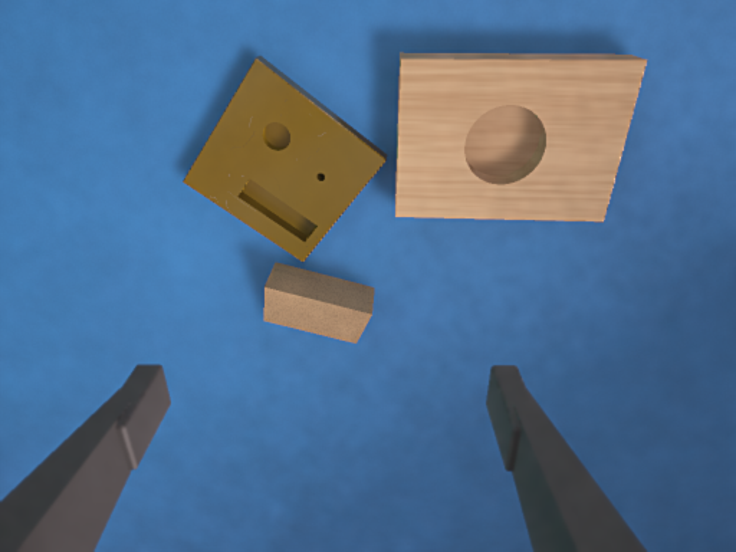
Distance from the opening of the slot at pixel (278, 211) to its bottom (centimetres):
0.8
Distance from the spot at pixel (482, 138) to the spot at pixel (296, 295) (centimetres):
12.4
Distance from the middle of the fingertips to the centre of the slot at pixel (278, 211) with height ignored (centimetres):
5.4
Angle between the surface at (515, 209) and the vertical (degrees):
90
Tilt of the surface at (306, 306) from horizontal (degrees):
31
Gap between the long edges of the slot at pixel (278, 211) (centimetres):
1.3
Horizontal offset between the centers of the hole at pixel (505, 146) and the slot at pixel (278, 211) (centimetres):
11.8
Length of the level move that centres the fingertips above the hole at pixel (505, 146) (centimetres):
6.5
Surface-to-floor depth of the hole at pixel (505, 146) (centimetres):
1.3
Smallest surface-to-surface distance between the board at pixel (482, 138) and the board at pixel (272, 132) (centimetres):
0.5
